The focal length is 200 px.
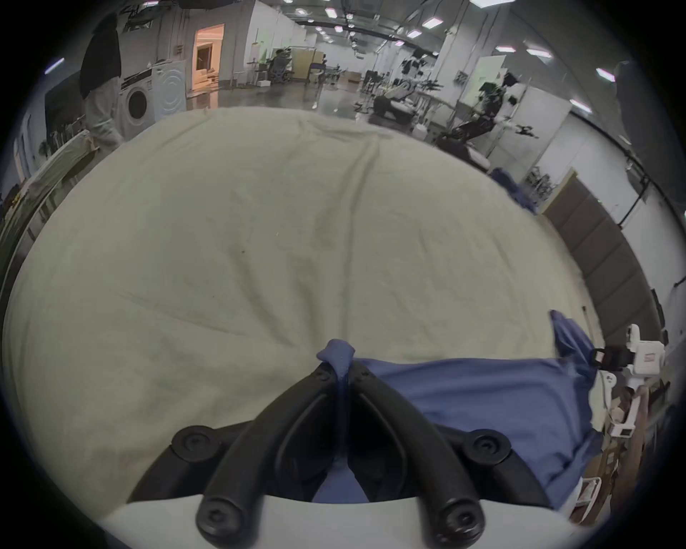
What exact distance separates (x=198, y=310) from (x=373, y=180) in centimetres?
30.2

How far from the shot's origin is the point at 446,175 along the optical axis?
0.450 m

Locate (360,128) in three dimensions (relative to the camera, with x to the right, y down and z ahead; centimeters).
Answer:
(5.2, -44.3, 50.6)

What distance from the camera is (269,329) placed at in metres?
0.142

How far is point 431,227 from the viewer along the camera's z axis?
0.273 m

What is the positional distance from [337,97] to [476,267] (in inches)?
206.68

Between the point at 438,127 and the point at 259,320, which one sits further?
the point at 438,127

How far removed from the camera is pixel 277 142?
329 mm

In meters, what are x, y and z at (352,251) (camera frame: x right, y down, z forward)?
(0.009, -0.025, 0.206)

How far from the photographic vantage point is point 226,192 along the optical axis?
0.215 meters

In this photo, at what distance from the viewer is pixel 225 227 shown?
18.5 centimetres

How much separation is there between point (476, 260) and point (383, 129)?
0.567 m

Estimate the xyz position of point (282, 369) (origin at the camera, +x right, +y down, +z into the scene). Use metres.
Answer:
(-0.043, 0.066, 0.128)

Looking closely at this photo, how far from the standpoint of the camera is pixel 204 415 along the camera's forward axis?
0.311 feet

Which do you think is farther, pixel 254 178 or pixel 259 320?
pixel 254 178

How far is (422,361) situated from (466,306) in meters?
0.097

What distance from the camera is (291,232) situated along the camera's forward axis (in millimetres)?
200

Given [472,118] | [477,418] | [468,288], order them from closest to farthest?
[477,418], [468,288], [472,118]

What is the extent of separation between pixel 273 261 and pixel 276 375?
97 mm

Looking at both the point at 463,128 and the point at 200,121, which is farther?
the point at 463,128

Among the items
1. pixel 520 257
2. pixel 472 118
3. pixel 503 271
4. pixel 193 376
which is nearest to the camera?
pixel 193 376

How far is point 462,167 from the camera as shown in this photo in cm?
58.9

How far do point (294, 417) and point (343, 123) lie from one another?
2.240 ft
